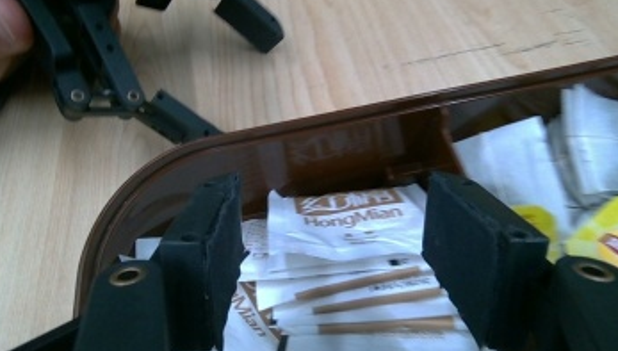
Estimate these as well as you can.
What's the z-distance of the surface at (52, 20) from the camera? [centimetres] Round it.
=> Estimated at 15cm.
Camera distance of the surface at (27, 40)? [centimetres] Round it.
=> It's 16cm away.
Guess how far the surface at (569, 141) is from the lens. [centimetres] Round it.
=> The surface at (569, 141) sits about 14cm away.
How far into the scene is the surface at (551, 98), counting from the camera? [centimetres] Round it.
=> Looks like 15cm.
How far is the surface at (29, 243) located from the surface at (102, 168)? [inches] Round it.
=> About 2in, straight-line.
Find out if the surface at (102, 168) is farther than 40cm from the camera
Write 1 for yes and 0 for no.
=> 0
